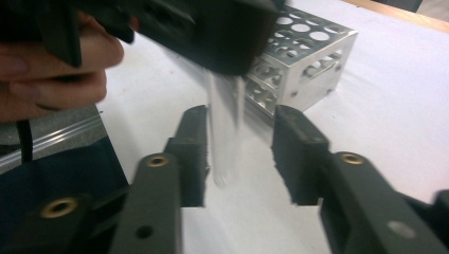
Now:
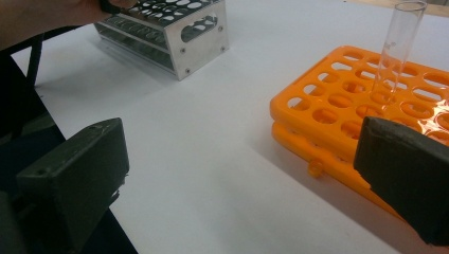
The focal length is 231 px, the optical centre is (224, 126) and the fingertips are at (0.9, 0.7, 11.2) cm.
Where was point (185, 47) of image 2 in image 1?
[298, 89]
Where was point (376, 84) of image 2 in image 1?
out of view
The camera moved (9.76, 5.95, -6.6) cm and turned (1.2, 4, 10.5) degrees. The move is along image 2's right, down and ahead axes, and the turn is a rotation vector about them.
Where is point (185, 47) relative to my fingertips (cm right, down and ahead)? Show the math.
Same point in image 1: (298, 89)
Lens distortion: small
With the camera's turn undone = (298, 89) rotated by (-1.2, -4, -10.5) degrees = (273, 83)
Shift in x = 273 - 185 = 88 px
Pixels from centre = 273 - 224 = 49 px
Depth = (focal length * move right - pixels from centre * move ahead) / shift = (231 * 9.76 - 49 * (-6.6)) / 88 = (2254.56 - (-323.4)) / 88 = 2577.96 / 88 = 29.3 cm
Right of the camera = (x - centre x) * depth / focal length = (185 - 224) * 29.3 / 231 = -4.9 cm
Down from the camera = (y - centre y) * depth / focal length = (47 - 126) * 29.3 / 231 = -10.0 cm
From the fingertips = (right, down, depth) - fingertips = (-4.9, -10.0, 29.3) - (0.9, 0.7, 11.2) = (-5.8, -10.7, 18.1) cm
Is that point where the fingertips would close? no
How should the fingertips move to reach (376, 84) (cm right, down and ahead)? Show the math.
Same point in image 1: out of view, so can't triangulate
Depth by eye: about 17.2 cm
Right of the camera: about 11.5 cm
Down from the camera: about -3.2 cm
From the fingertips = (right, down, depth) - fingertips = (11.5, -3.2, 17.2) - (0.9, 0.7, 11.2) = (10.6, -3.9, 6.0) cm
Is that point where the fingertips would close? no
